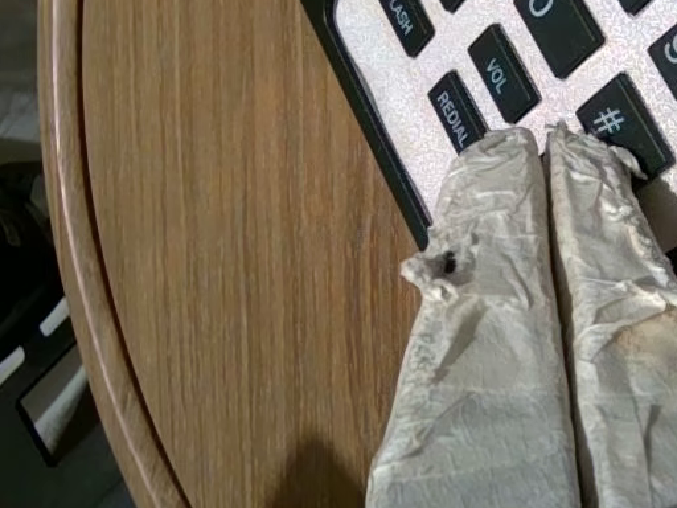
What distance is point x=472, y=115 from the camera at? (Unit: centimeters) Around 14.0 cm.
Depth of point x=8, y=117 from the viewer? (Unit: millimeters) Around 626 mm.
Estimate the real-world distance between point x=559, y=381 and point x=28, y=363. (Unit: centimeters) Around 53.3 cm.
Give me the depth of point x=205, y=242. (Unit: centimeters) Around 26.1 cm.
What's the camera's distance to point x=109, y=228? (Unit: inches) Around 11.8 in.
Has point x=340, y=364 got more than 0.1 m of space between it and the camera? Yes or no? Yes.
